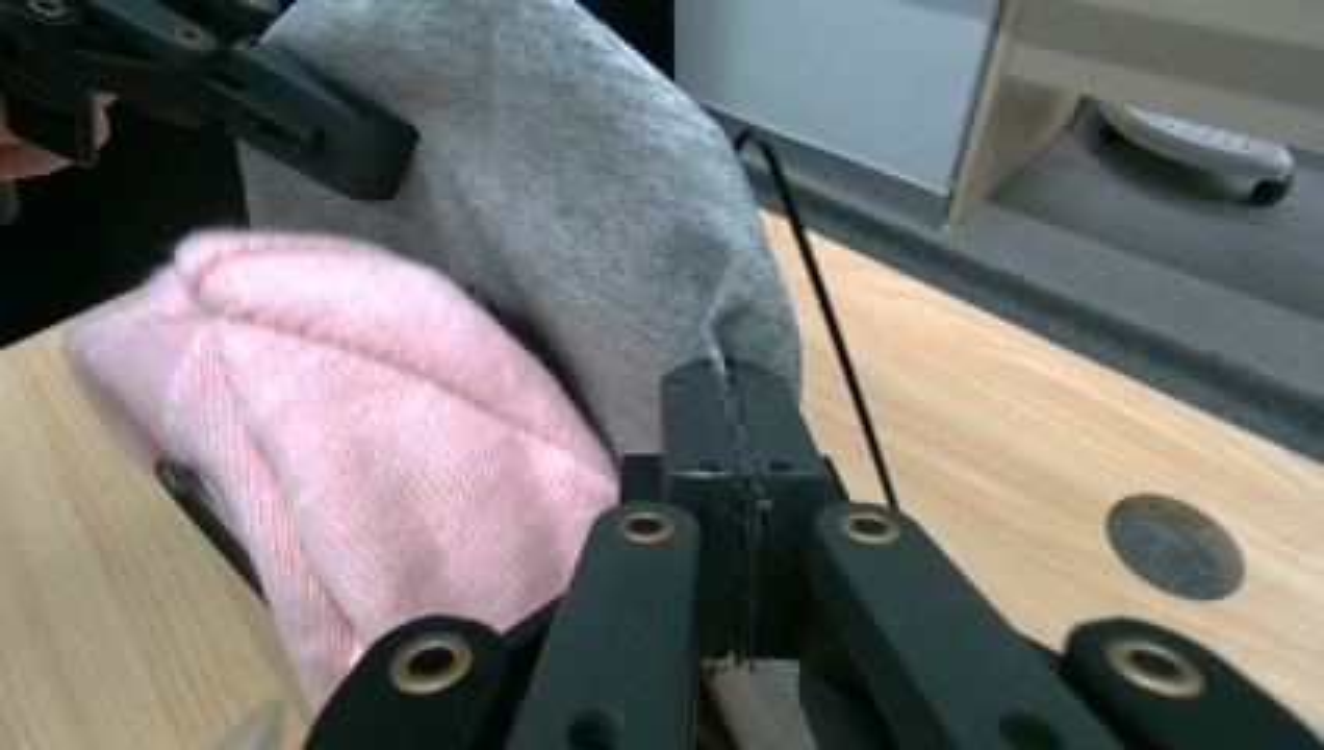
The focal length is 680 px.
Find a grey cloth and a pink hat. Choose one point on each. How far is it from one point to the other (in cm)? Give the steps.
Grey cloth: pixel (573, 204), depth ≈ 12.2 cm
Pink hat: pixel (301, 367), depth ≈ 11.6 cm
Offset across the image ≈ 5.5 cm
Depth offset = 12.2 − 11.6 = 0.6 cm
Distance = √(offset across the image² + depth offset²) = √(5.5² + 0.6²) = 5.5 cm
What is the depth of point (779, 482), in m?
0.076
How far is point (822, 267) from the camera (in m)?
0.423
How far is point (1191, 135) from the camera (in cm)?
137.7
